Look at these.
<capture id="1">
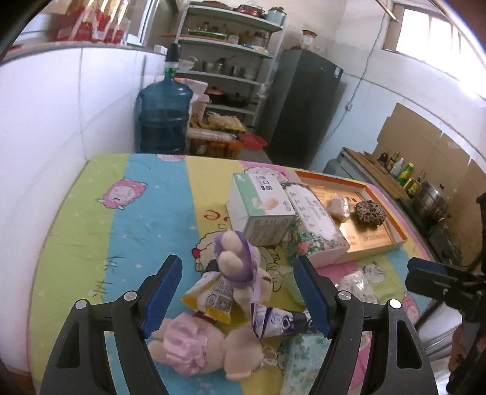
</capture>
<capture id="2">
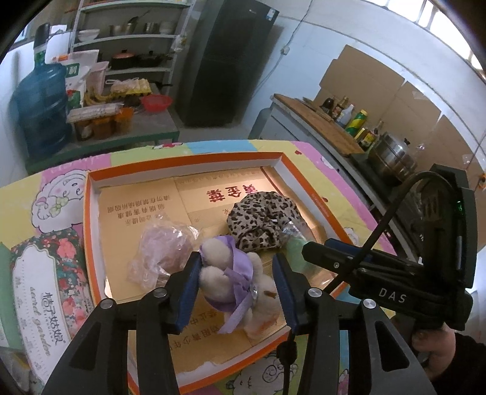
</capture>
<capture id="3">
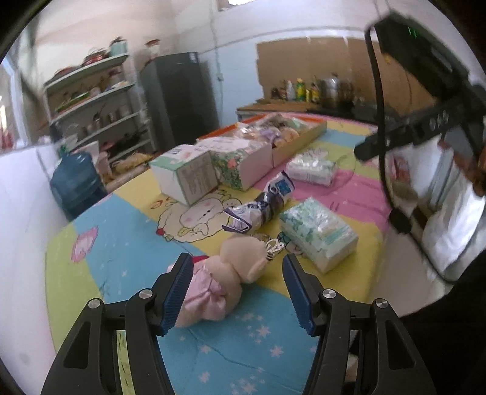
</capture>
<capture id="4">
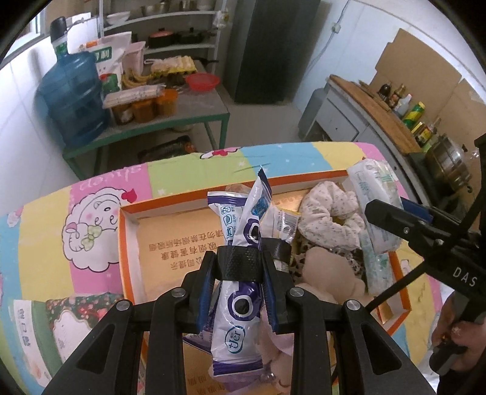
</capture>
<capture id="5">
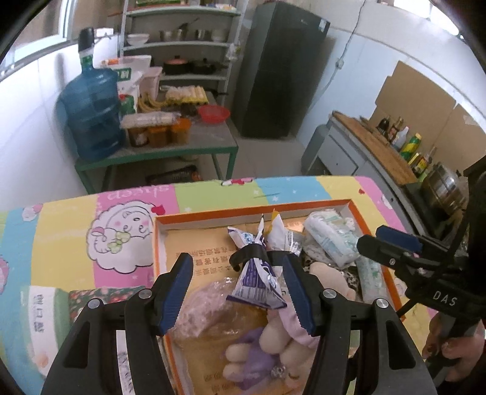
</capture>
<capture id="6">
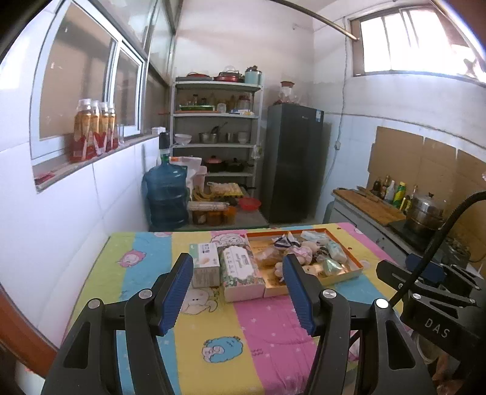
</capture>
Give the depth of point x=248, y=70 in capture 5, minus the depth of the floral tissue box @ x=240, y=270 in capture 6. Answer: 104.3cm
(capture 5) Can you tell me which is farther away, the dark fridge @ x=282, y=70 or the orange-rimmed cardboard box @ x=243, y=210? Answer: The dark fridge
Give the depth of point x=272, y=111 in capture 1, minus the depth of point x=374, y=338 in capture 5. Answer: 186.4cm
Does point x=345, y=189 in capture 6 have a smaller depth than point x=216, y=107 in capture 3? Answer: Yep
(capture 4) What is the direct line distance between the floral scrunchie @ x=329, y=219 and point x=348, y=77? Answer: 165.7cm
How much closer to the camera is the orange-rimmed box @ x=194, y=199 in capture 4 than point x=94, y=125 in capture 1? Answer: 15.0cm
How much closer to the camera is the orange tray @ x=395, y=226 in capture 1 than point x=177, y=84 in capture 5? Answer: 105.7cm
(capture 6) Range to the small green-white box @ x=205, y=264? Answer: 38.4cm
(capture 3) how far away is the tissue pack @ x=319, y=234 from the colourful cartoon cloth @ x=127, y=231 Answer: 26.3cm
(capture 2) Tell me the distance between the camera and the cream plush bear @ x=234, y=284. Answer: 10.9cm
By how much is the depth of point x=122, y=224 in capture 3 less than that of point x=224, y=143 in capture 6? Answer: 188.2cm
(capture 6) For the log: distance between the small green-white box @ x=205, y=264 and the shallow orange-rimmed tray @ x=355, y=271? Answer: 39.3cm
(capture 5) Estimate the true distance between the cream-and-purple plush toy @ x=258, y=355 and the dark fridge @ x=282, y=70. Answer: 187.6cm
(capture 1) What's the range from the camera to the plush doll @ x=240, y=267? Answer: 14.5cm
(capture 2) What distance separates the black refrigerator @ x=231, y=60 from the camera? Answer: 136.5cm
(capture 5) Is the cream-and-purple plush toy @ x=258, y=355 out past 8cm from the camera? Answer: Yep
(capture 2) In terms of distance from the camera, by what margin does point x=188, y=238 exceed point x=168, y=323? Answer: 9.1cm
